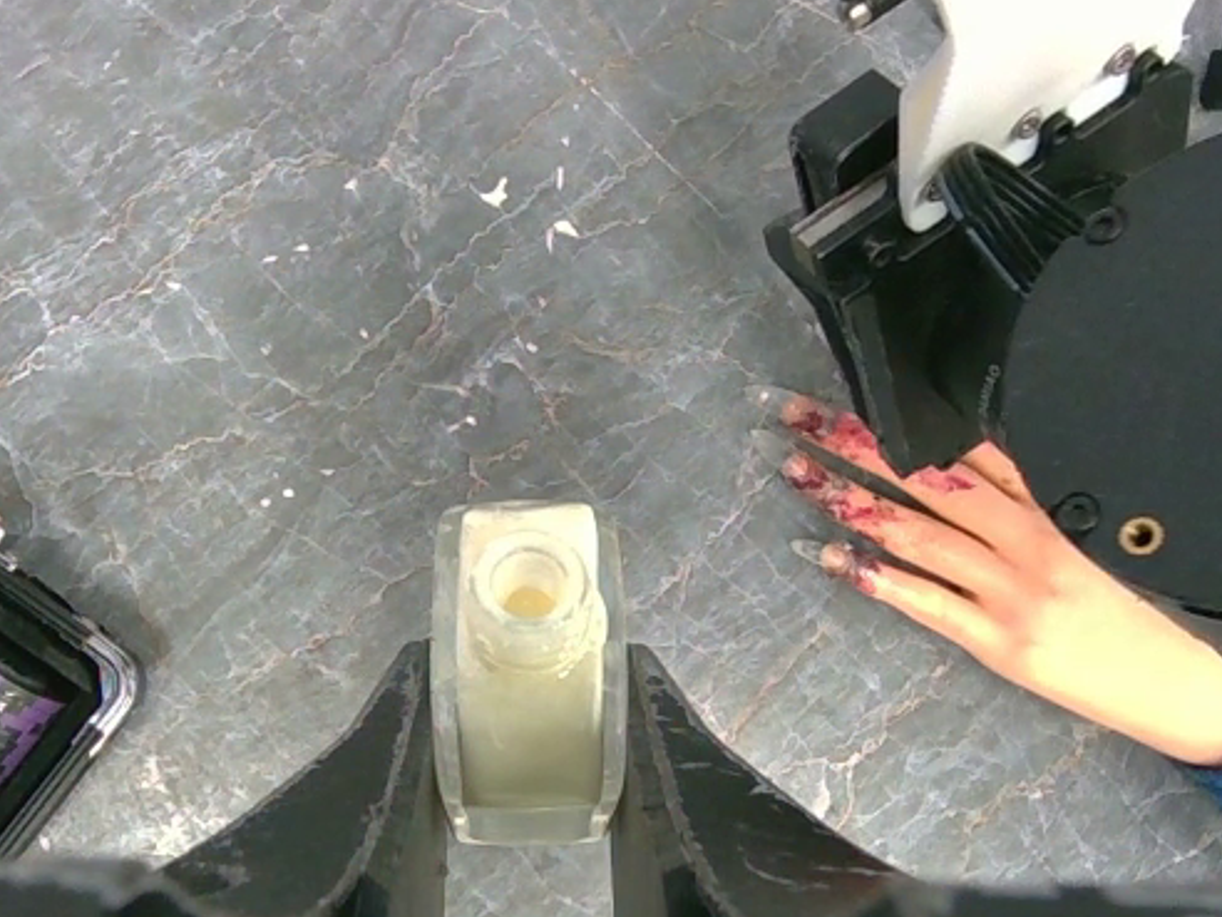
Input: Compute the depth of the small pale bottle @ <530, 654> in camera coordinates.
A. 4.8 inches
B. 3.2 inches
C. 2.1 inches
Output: A.
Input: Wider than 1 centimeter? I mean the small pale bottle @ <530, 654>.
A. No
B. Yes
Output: B.
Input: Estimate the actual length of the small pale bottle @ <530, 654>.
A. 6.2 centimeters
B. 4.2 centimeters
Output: B.
